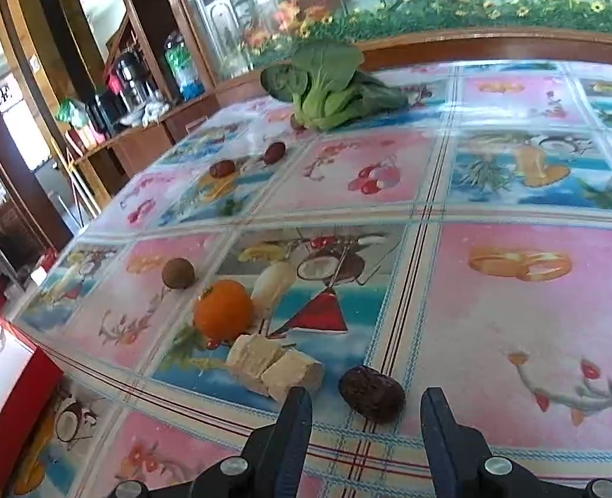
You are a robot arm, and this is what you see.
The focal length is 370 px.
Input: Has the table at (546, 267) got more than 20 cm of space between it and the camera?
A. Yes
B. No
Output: B.
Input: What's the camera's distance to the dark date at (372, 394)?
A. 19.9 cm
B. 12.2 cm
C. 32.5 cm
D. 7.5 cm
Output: B.
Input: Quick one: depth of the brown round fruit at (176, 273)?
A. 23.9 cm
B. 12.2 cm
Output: A.
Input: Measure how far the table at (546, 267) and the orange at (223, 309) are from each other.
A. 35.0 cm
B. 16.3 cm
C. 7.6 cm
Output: B.
